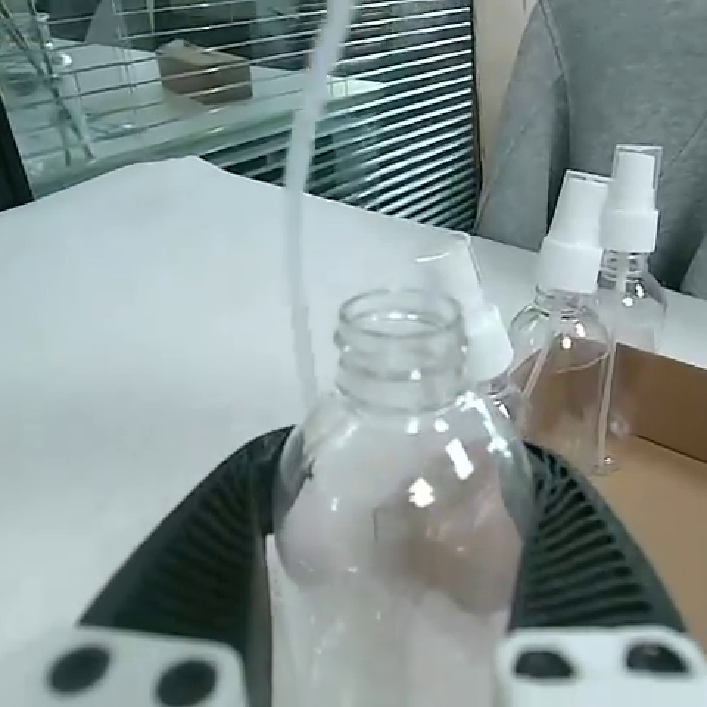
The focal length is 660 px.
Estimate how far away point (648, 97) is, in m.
0.430
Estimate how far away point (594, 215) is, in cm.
23.5
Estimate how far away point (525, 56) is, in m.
0.482
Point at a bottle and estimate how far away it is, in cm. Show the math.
Pixel: (560, 338)
Edges: (513, 321), (600, 321)
Span in pixels = 600 − 513 = 87 px
Real span ≈ 3.3 cm
Depth = focal length × real span ÷ span in pixels = 660 × 3.3 ÷ 87 = 25.0 cm
